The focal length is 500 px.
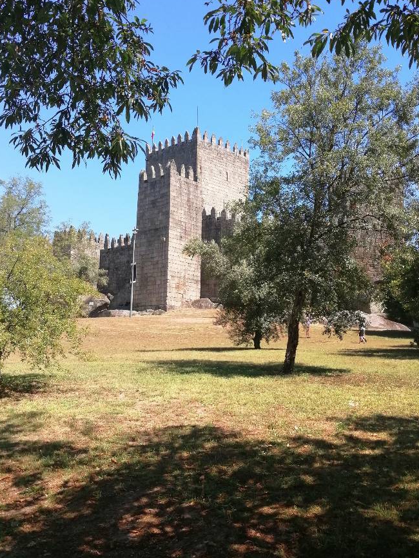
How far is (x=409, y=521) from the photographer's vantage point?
157 inches

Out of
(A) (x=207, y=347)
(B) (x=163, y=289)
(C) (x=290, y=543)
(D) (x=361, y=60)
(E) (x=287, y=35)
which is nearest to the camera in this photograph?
(C) (x=290, y=543)

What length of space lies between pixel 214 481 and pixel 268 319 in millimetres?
14221

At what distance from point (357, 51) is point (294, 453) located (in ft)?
34.6

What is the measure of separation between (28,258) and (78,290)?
122 cm

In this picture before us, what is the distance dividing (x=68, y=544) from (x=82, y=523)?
36cm

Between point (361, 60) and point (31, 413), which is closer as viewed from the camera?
point (31, 413)

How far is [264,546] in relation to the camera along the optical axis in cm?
373

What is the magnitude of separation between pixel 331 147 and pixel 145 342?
579 inches

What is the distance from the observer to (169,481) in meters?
5.17

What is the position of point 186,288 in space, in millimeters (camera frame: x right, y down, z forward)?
(-1794, 739, 39057)

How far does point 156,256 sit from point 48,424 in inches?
1228

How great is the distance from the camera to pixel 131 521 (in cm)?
427

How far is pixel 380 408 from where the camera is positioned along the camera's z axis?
8.59 m

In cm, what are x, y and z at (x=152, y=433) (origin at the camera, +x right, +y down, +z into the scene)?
(-79, 212, 701)

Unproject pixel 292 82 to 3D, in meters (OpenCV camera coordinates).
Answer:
(2.19, -5.14, 12.67)

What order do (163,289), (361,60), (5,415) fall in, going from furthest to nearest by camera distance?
(163,289), (361,60), (5,415)

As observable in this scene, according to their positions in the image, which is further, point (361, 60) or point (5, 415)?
point (361, 60)

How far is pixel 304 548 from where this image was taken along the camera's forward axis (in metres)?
3.66

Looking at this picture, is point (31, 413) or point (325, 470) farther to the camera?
point (31, 413)

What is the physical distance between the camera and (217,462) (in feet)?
18.8

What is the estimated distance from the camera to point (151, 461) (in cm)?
582

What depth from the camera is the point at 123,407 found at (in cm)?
868
